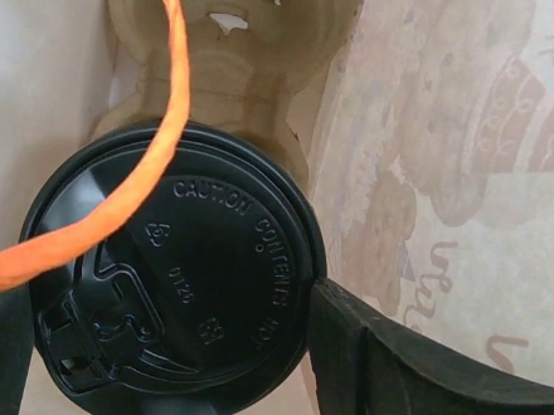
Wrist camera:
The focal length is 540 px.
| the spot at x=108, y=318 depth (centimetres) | 13 |
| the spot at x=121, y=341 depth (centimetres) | 14 |
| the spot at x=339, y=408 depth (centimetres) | 11 |
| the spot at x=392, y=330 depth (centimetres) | 10 |
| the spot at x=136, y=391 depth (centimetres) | 14 |
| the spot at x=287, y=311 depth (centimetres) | 14 |
